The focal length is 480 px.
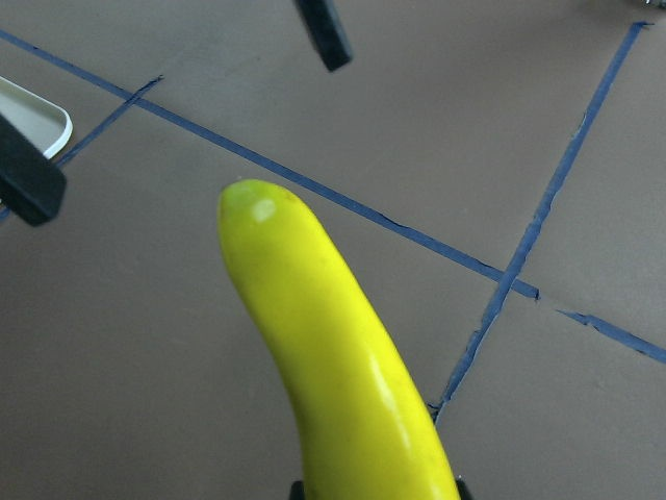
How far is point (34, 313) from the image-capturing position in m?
0.37

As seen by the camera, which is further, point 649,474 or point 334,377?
point 649,474

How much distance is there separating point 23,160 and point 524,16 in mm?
525

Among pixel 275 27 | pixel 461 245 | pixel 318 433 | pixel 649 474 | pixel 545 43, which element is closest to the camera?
pixel 318 433

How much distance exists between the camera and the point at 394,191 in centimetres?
41.0

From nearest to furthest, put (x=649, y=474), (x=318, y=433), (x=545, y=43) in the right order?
(x=318, y=433) < (x=649, y=474) < (x=545, y=43)

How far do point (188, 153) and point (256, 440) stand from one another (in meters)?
0.27

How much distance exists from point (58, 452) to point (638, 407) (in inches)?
15.06

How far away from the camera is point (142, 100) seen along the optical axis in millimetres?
489

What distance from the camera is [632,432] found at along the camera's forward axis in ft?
0.99

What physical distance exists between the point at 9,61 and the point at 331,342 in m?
0.59

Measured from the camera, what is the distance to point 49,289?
1.261ft

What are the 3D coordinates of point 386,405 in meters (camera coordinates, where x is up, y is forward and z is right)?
(-0.039, 0.120, 0.013)

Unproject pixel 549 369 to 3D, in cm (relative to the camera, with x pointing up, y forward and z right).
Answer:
(-8.2, 32.6, 14.6)

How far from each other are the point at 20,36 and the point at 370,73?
16.35 inches

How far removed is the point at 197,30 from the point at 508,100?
1.133 feet

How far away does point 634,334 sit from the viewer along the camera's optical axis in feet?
1.10

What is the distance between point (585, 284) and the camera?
35.5cm

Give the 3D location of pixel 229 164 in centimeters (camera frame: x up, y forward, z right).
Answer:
(7.7, 43.8, -9.5)

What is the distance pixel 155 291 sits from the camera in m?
0.38

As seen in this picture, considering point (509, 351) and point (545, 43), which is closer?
point (509, 351)

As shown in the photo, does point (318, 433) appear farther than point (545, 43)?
No

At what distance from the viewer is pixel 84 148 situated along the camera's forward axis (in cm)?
46.0
